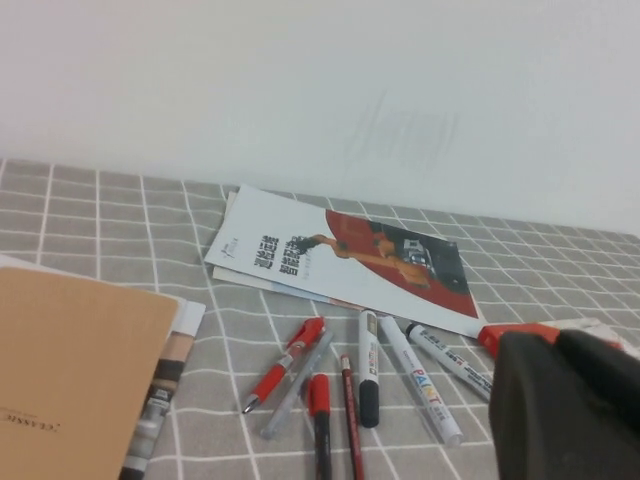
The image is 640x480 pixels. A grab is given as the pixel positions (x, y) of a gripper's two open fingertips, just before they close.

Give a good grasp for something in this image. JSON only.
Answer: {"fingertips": [[344, 359], [386, 370]]}

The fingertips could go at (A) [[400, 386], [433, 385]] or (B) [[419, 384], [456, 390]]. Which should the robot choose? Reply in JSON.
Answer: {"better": "A", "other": "finger_hits_object"}

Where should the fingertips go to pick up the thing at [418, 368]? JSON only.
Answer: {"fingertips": [[383, 381], [447, 387]]}

